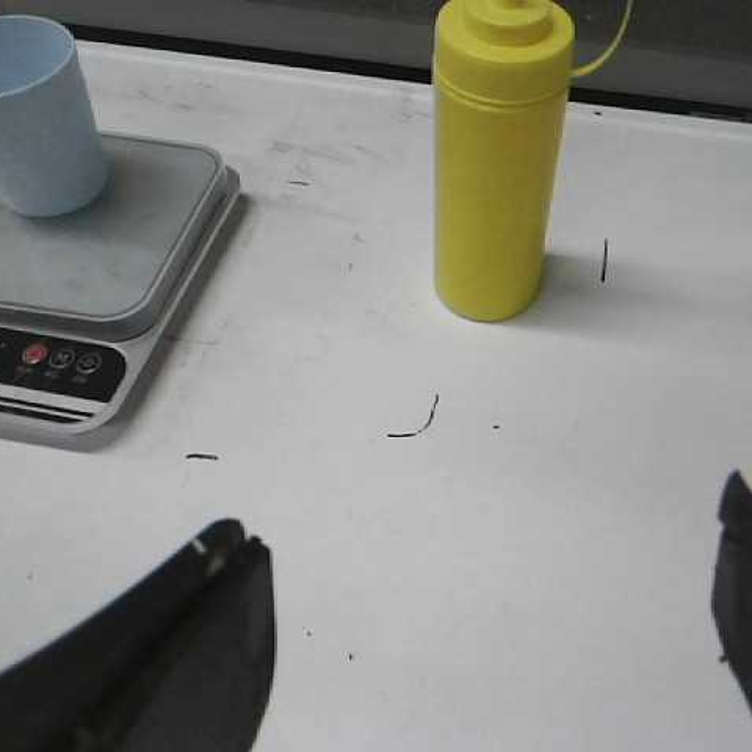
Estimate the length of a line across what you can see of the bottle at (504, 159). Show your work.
Actual size ≈ 5.8 cm
Opposite edges: (436, 156), (555, 162)
Size in pixels = sqrt((555 - 436)^2 + (162 - 156)^2) = 119 px
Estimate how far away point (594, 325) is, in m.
0.451
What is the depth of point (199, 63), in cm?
60.0
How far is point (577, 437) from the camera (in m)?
0.401
